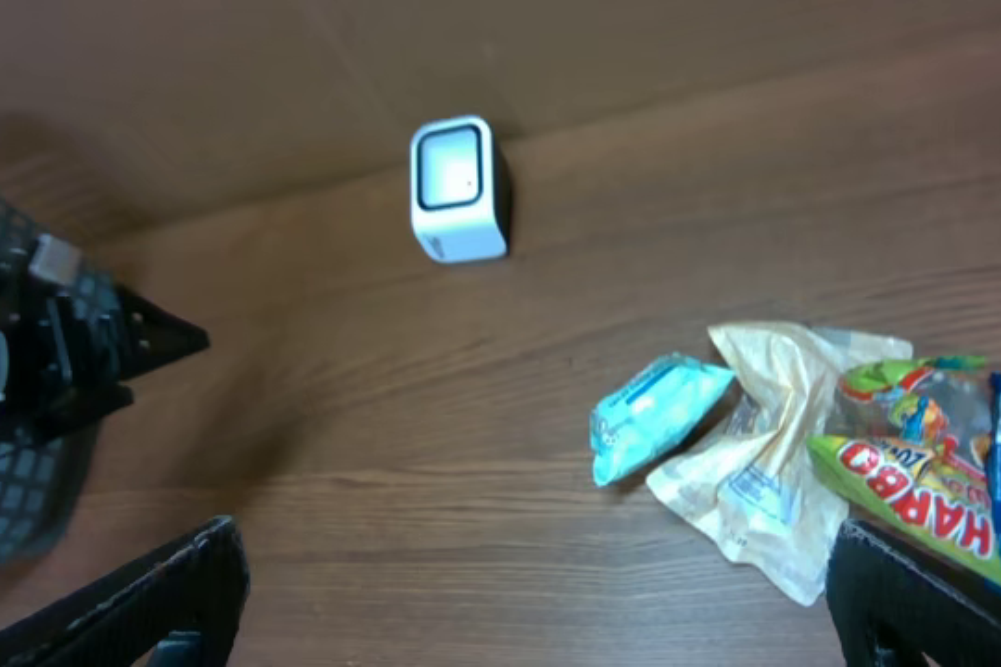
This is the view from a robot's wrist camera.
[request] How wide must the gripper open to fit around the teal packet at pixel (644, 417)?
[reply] 5.9 centimeters
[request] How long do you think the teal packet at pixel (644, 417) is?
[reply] 11.2 centimeters
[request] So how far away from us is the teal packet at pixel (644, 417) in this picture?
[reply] 45.4 centimeters
